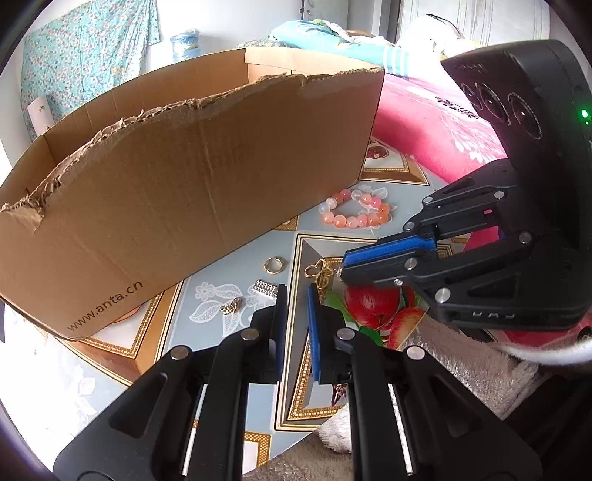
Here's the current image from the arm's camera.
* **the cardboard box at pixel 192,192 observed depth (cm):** 10
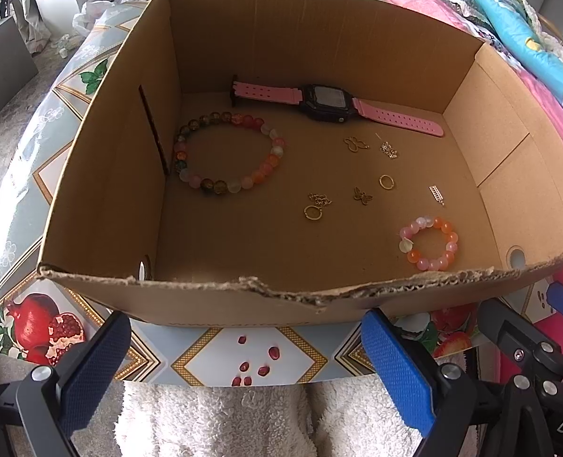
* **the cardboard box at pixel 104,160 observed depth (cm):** 10
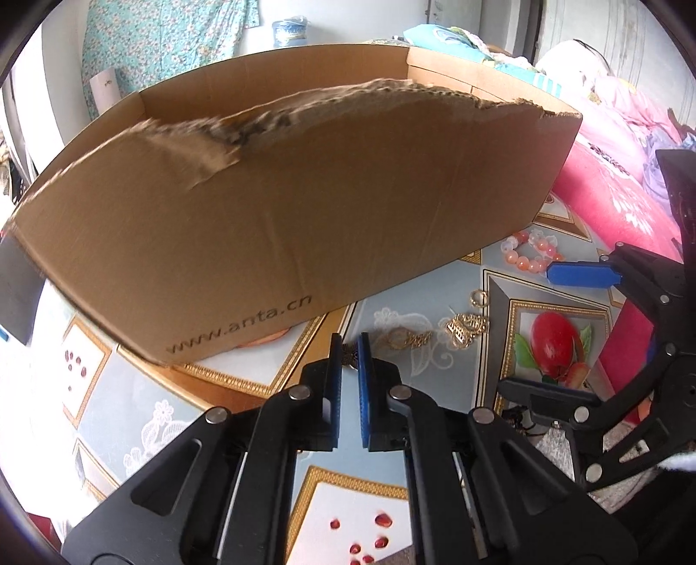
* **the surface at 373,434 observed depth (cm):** 7
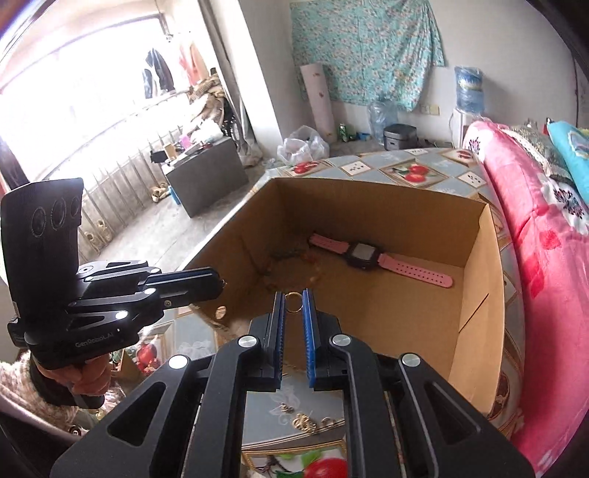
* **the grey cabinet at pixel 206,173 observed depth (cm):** 150
